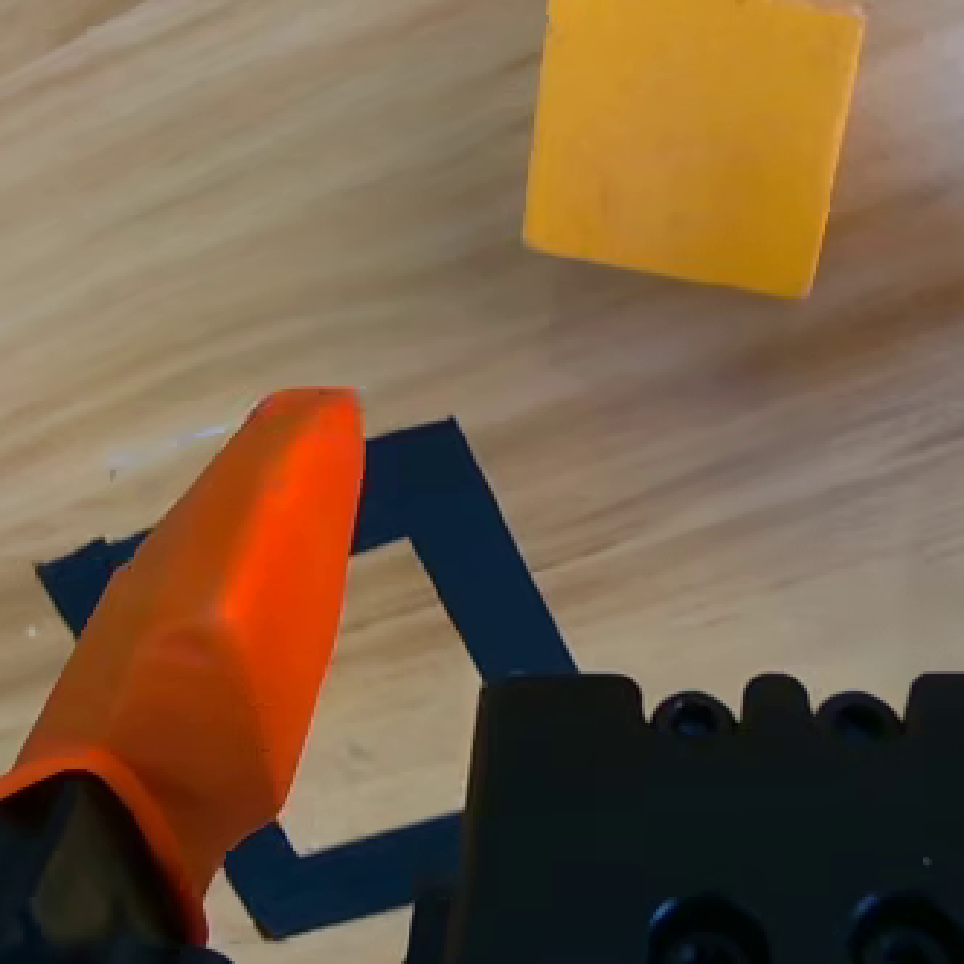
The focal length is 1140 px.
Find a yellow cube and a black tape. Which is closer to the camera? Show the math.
Yellow cube: pixel (692, 105), depth ≈ 14.7 cm
Black tape: pixel (428, 497), depth ≈ 21.7 cm
Comparison: 14.7 < 21.7
Answer: yellow cube
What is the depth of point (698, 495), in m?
0.209
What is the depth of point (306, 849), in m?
0.252
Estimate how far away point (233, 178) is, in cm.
20.2
